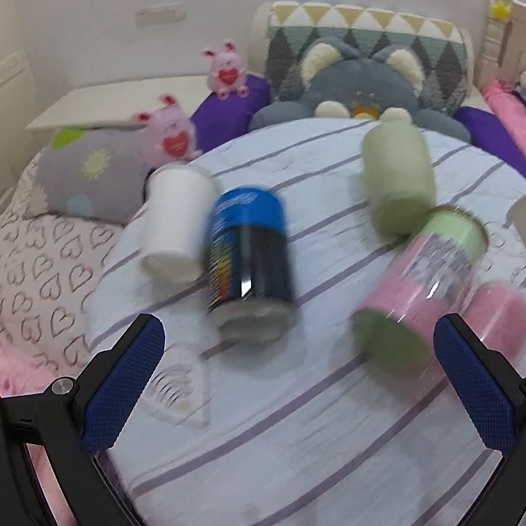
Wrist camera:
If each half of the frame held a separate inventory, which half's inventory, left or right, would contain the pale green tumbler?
Right
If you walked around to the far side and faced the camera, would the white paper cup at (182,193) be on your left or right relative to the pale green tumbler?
Right
